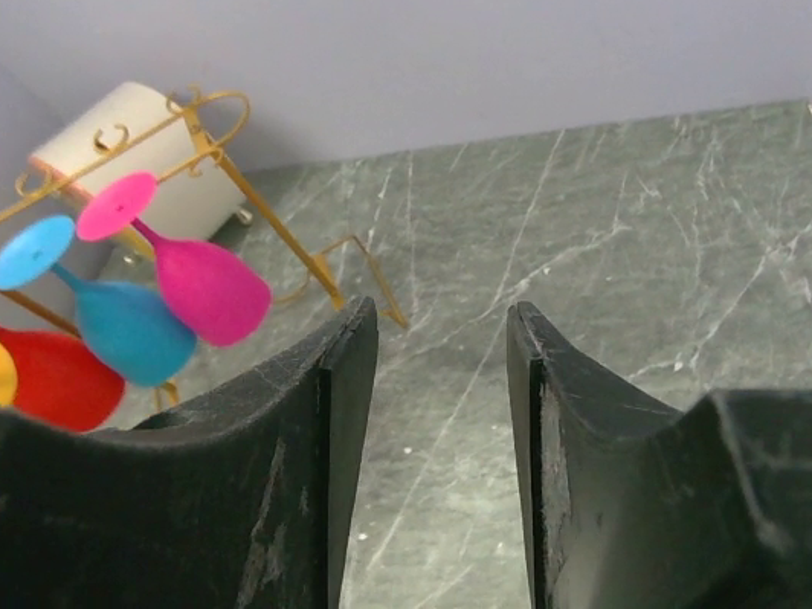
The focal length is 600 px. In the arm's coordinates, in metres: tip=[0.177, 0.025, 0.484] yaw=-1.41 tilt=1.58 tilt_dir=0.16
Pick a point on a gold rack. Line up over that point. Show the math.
Gold rack: pixel (206, 147)
Where the gripper would land: (632, 606)
Gap right in the image ≈ -0.280 m
Gap up in the image ≈ 0.309 m
Image right, in the arm's axes = (cos(yaw), sin(yaw)) = (cos(-1.41), sin(-1.41)) = (0.160, -0.987)
Image up, in the arm's axes = (-sin(yaw), cos(yaw)) = (0.987, 0.160)
Move = gap right × image right + gap up × image up = -0.280 × (0.160, -0.987) + 0.309 × (0.987, 0.160) = (0.260, 0.326) m
Goal = tip + move = (0.177, 0.025) + (0.260, 0.326) = (0.437, 0.351) m
Distance to move = √(0.260² + 0.326²) = 0.417 m
Lined up before moving (within 0.02 m)? 0.417 ≥ 0.02, so no
